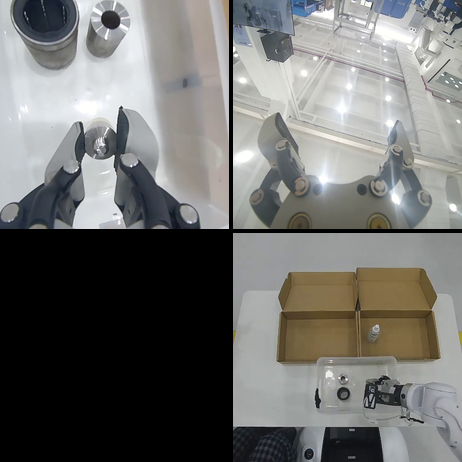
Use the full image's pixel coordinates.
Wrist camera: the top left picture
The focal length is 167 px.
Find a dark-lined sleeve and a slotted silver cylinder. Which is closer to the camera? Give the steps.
Dark-lined sleeve: pixel (44, 33), depth ≈ 12.6 cm
Slotted silver cylinder: pixel (107, 30), depth ≈ 15.3 cm
Depths: 12.6 < 15.3
Closer: dark-lined sleeve
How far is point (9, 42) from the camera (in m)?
0.182
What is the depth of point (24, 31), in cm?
12.2
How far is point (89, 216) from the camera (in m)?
0.205
